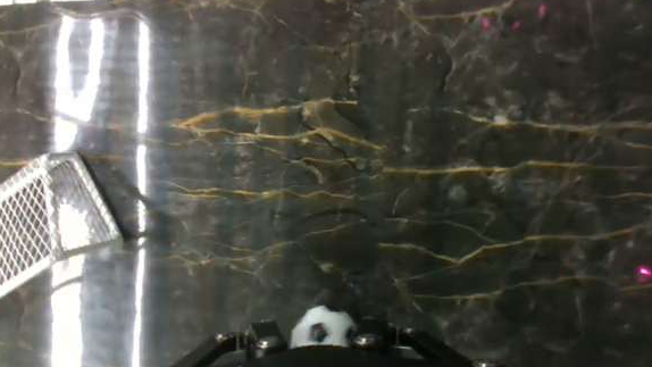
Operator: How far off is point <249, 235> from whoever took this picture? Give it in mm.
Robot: 292 millimetres
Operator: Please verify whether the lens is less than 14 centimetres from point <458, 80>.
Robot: No
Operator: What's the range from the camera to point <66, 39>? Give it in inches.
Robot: 12.2 inches
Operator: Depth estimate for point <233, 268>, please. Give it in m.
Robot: 0.295 metres
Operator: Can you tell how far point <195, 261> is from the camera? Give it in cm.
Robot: 29.9 centimetres
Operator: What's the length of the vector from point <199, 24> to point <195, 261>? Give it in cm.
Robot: 13.6 centimetres
